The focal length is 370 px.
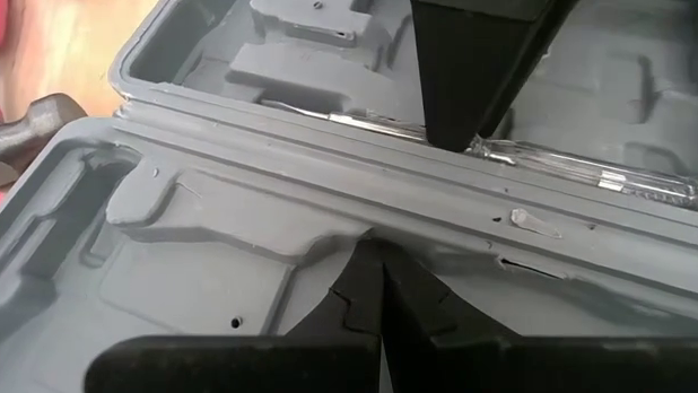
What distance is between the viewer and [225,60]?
0.422ft

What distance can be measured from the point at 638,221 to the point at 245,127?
0.10 m

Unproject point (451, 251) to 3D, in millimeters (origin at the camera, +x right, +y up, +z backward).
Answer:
(26, -14, -93)

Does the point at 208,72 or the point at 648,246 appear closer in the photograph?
the point at 648,246

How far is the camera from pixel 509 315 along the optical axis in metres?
0.09

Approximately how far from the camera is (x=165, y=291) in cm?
10.0

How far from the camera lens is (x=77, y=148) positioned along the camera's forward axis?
11.1 cm

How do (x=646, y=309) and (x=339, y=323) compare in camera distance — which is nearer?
(x=339, y=323)

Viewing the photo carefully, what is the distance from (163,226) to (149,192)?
1.0 centimetres

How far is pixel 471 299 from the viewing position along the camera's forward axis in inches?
3.82

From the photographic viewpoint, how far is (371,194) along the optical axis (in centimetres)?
9.5

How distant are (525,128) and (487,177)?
0.03 metres

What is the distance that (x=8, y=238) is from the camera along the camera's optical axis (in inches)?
4.00

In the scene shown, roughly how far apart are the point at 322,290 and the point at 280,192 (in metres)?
0.03

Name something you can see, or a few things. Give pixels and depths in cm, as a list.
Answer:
- hinge ridge (363, 192): 9.5 cm

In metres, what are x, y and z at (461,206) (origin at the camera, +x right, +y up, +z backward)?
(0.028, -0.002, -0.092)

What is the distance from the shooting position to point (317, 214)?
96 mm

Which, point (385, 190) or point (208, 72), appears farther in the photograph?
point (208, 72)
